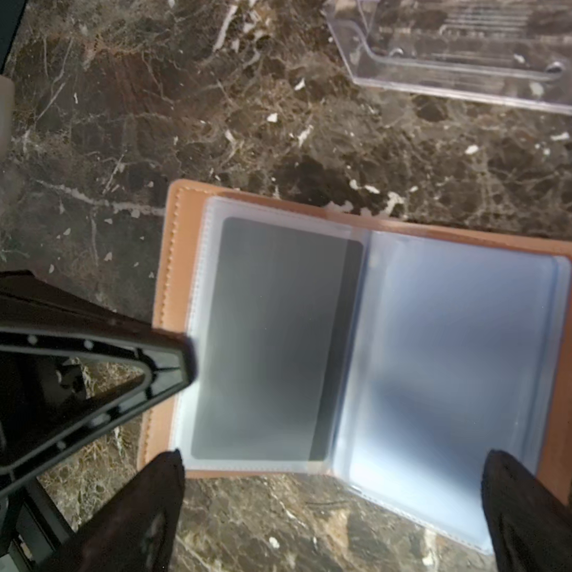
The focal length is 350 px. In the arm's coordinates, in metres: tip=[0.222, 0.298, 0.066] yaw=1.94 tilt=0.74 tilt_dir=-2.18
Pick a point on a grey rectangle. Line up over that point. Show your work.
Grey rectangle: pixel (286, 276)
Going straight down, the gripper lands at: (383, 424)
Error right in the picture ≈ -0.028 m
Error up in the picture ≈ 0.052 m
Picture right, in the arm's axes = (cos(yaw), sin(yaw)) = (cos(1.94), sin(1.94)) = (-0.361, 0.933)
Picture up, in the arm's axes = (-sin(yaw), cos(yaw)) = (-0.933, -0.361)
Move = error right × picture right + error up × picture up = -0.028 × (-0.361, 0.933) + 0.052 × (-0.933, -0.361) = (-0.038, -0.045) m
New position = tip + move = (0.222, 0.298) + (-0.038, -0.045) = (0.184, 0.253) m
Length of the move = √((-0.038)² + (-0.045)²) = 0.059 m
Lined up already (within 0.02 m)? 0.059 ≥ 0.02, so no
